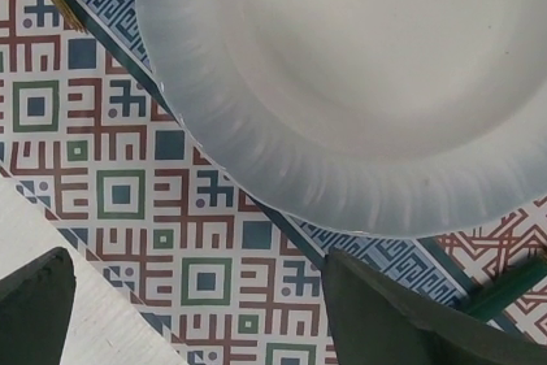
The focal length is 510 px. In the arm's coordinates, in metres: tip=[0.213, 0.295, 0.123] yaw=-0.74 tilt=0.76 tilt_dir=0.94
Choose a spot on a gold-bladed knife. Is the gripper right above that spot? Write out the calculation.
Gold-bladed knife: at (485, 299)
Going straight down, the gripper lands at: (221, 209)
Gap right in the image ≈ 0.126 m
Gap up in the image ≈ -0.040 m
Image right, in the arm's axes = (cos(yaw), sin(yaw)) = (cos(-0.74), sin(-0.74)) = (0.738, -0.674)
Image up, in the arm's axes = (-sin(yaw), cos(yaw)) = (0.674, 0.738)
Move = gap right × image right + gap up × image up = 0.126 × (0.738, -0.674) + (-0.040) × (0.674, 0.738) = (0.066, -0.114) m
Goal = tip + move = (0.213, 0.295) + (0.066, -0.114) = (0.279, 0.181) m
Length of the move = √(0.066² + (-0.114)²) = 0.132 m
Lined up (within 0.02 m)? 0.132 ≥ 0.02, so no
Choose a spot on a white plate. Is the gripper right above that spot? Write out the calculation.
White plate: at (390, 53)
Going straight down, the gripper lands at: (221, 209)
Gap right in the image ≈ 0.076 m
Gap up in the image ≈ 0.074 m
Image right, in the arm's axes = (cos(yaw), sin(yaw)) = (cos(-0.74), sin(-0.74)) = (0.738, -0.674)
Image up, in the arm's axes = (-sin(yaw), cos(yaw)) = (0.674, 0.738)
Move = gap right × image right + gap up × image up = 0.076 × (0.738, -0.674) + 0.074 × (0.674, 0.738) = (0.106, 0.003) m
Goal = tip + move = (0.213, 0.295) + (0.106, 0.003) = (0.319, 0.298) m
Length of the move = √(0.106² + 0.003²) = 0.106 m
Lined up (within 0.02 m)? 0.106 ≥ 0.02, so no
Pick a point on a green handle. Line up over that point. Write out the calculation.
Green handle: at (515, 283)
Going straight down, the gripper lands at: (221, 209)
Gap right in the image ≈ 0.139 m
Gap up in the image ≈ -0.032 m
Image right, in the arm's axes = (cos(yaw), sin(yaw)) = (cos(-0.74), sin(-0.74)) = (0.738, -0.674)
Image up, in the arm's axes = (-sin(yaw), cos(yaw)) = (0.674, 0.738)
Move = gap right × image right + gap up × image up = 0.139 × (0.738, -0.674) + (-0.032) × (0.674, 0.738) = (0.081, -0.117) m
Goal = tip + move = (0.213, 0.295) + (0.081, -0.117) = (0.294, 0.178) m
Length of the move = √(0.081² + (-0.117)²) = 0.142 m
Already lined up (within 0.02 m)? 0.142 ≥ 0.02, so no
